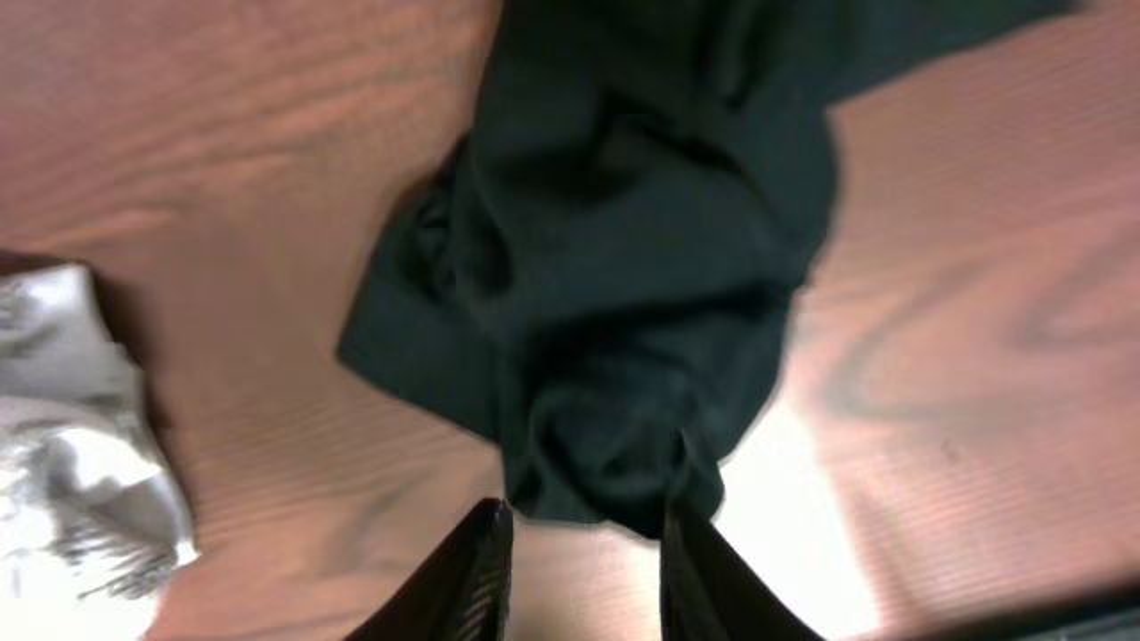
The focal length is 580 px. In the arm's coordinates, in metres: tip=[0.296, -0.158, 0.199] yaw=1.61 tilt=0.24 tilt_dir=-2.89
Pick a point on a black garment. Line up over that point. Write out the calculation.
Black garment: pixel (588, 273)
Going straight down, the gripper lands at: (592, 311)
Error right in the picture ≈ -0.002 m
Error up in the picture ≈ 0.018 m
Picture right, in the arm's axes = (cos(yaw), sin(yaw)) = (cos(1.61), sin(1.61)) = (-0.039, 0.999)
Picture up, in the arm's axes = (-sin(yaw), cos(yaw)) = (-0.999, -0.039)
Move = error right × picture right + error up × picture up = -0.002 × (-0.039, 0.999) + 0.018 × (-0.999, -0.039) = (-0.018, -0.003) m
New position = tip + move = (0.296, -0.158) + (-0.018, -0.003) = (0.278, -0.161) m
Distance to move = √((-0.018)² + (-0.003)²) = 0.018 m
Lined up to begin with (within 0.02 m)? 0.018 < 0.02, so yes
